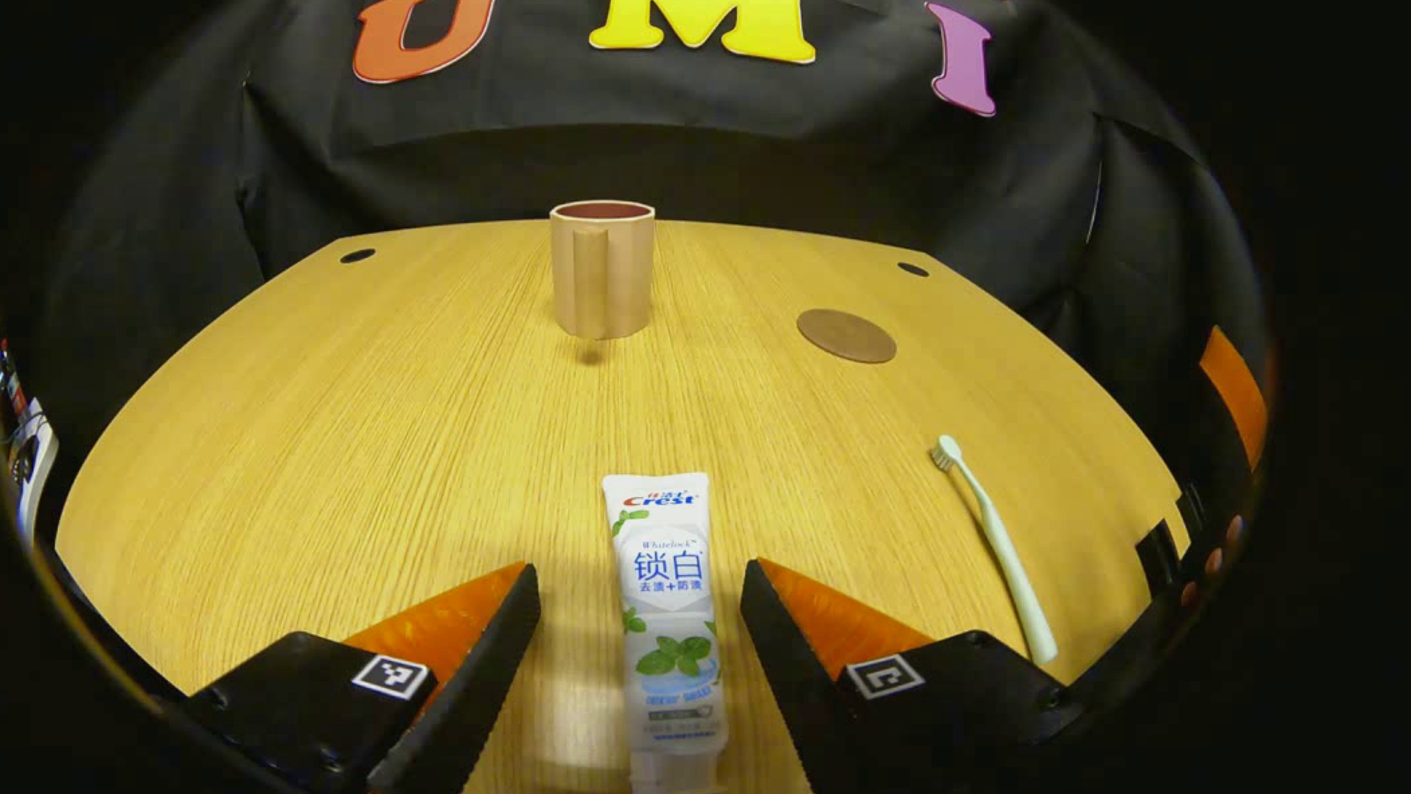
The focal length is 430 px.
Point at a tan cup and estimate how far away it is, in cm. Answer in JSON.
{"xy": [603, 268], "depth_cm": 25.5}
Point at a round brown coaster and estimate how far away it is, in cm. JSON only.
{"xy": [847, 335], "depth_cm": 33.9}
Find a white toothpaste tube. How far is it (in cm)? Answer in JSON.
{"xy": [667, 621], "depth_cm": 13.9}
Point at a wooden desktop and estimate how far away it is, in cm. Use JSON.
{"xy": [356, 444], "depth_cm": 21.0}
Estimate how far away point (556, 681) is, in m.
0.124
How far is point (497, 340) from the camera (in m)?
0.307
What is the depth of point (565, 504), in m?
0.194
